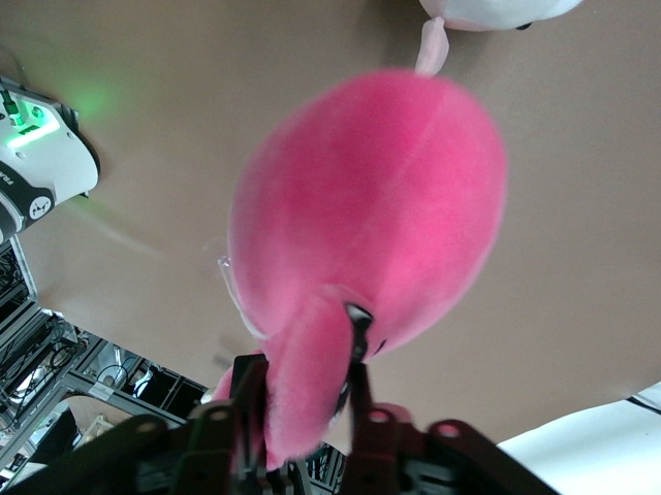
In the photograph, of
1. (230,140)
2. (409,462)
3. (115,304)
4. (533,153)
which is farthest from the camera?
(115,304)

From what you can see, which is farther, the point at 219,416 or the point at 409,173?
the point at 409,173

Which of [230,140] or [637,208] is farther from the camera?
[230,140]

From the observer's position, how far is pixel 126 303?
100.9 cm

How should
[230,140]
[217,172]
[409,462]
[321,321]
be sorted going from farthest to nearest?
1. [217,172]
2. [230,140]
3. [321,321]
4. [409,462]

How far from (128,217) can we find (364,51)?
21.78 inches

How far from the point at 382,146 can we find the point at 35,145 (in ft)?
2.183

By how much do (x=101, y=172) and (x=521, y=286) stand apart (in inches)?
27.65

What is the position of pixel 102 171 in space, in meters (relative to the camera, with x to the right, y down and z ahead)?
(-0.398, -0.138, 0.684)

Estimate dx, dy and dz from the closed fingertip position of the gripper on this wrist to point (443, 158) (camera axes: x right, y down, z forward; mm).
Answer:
(56, -102, 3)

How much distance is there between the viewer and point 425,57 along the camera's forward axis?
11.59 inches

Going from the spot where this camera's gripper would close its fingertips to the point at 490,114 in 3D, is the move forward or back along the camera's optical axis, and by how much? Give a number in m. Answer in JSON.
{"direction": "forward", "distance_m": 0.255}

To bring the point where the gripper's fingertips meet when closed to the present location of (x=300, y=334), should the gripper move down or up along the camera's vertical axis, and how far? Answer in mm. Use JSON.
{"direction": "up", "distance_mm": 34}

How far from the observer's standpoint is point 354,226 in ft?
0.523

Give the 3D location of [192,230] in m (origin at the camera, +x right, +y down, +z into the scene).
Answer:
(-0.252, -0.038, 0.715)

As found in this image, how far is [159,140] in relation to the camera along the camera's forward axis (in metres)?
0.593

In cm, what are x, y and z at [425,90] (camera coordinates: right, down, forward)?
(4.1, -7.3, 17.9)

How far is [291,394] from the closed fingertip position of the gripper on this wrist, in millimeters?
37

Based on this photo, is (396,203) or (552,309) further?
(552,309)

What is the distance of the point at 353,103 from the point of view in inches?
7.07

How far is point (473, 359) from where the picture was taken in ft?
2.333

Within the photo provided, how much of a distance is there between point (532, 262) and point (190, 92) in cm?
50.2

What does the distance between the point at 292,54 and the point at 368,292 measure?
1.242 ft

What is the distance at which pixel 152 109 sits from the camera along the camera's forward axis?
559 millimetres

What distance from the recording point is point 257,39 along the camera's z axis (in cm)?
44.3

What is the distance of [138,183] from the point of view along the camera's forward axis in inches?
26.57

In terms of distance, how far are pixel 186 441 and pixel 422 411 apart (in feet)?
2.911
